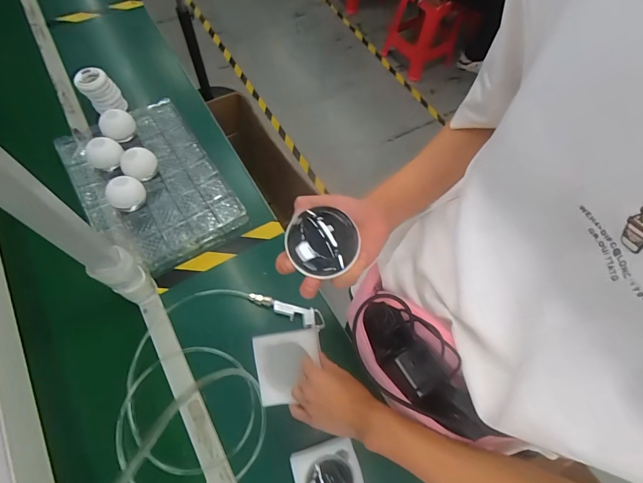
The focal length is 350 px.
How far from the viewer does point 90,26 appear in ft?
3.76

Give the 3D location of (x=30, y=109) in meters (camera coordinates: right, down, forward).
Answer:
(-0.949, -0.431, 1.133)

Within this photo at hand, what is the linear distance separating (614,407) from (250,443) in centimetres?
58.0

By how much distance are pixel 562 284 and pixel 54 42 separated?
149.1cm

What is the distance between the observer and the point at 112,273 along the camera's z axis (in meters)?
0.59

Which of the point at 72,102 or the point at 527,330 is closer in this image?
the point at 527,330

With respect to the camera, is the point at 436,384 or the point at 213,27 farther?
the point at 213,27

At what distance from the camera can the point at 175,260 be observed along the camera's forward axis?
30.49 inches

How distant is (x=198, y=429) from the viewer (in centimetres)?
63.8

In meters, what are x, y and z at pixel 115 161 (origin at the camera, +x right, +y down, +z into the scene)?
(-0.505, -0.197, 0.854)

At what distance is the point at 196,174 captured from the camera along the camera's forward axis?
87.9cm

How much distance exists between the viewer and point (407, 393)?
1.369 feet

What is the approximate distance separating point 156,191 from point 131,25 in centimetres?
75.0

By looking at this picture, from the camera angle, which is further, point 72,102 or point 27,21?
point 27,21

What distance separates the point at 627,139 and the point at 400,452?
1.208 feet

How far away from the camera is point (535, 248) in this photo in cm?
30.2

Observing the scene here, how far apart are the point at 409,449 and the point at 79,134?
41.34 inches

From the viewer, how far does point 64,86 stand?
1.00 m

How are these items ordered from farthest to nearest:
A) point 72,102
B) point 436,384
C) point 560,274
point 72,102 > point 436,384 > point 560,274

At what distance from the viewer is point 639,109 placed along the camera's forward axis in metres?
0.21

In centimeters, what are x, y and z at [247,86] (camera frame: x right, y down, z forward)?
(-49.6, -103.3, 231.7)

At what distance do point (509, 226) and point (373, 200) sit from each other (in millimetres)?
154

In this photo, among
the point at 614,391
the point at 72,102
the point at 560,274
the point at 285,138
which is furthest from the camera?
the point at 285,138
